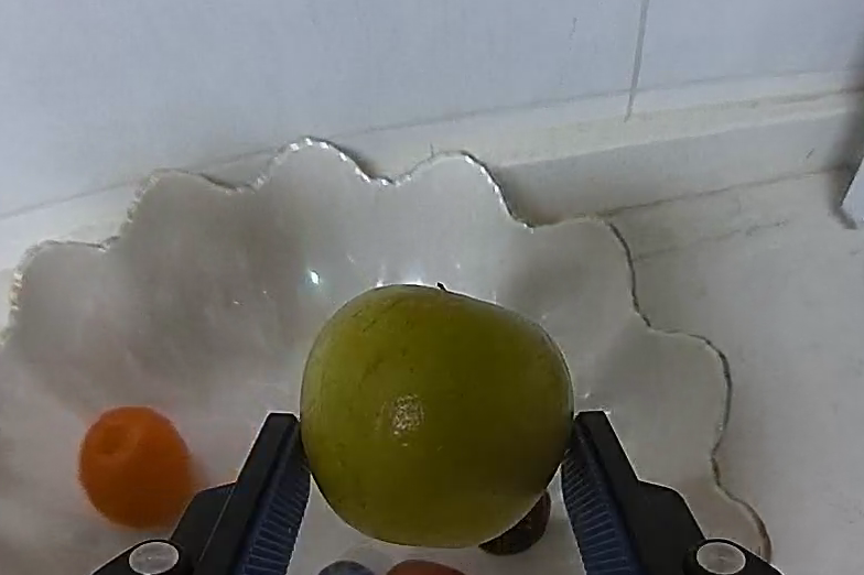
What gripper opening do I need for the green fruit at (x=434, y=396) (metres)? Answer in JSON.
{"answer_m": 0.044}

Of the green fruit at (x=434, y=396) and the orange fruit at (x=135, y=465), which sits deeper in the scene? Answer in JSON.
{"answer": "orange fruit"}

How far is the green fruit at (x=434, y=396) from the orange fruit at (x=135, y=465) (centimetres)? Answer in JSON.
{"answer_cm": 16.7}

